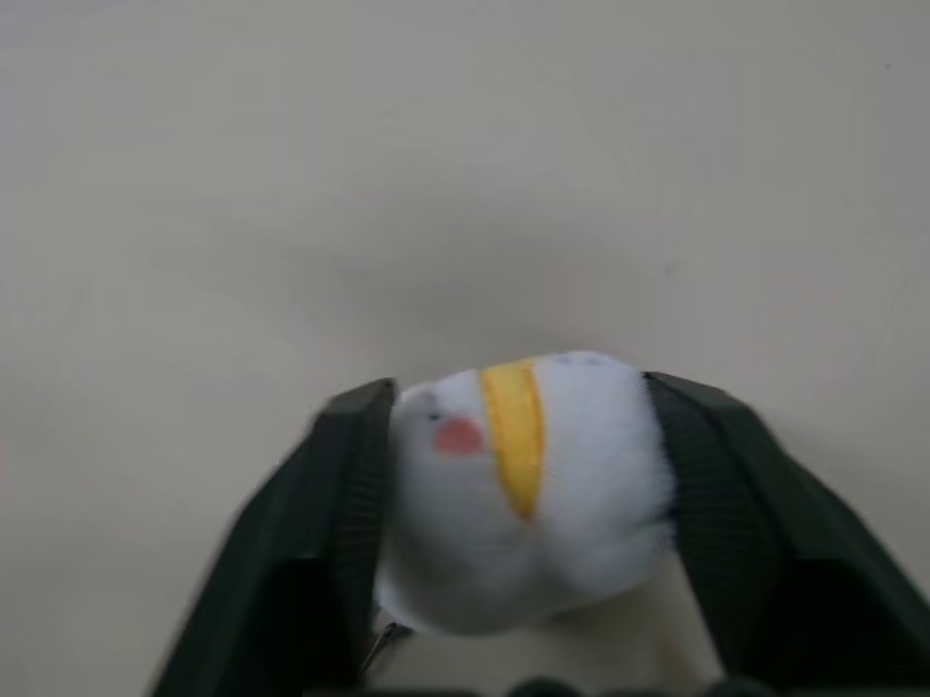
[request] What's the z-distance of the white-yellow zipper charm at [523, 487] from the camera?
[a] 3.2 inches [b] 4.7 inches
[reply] a
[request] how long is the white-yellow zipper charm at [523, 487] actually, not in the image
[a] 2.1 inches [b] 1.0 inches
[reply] b
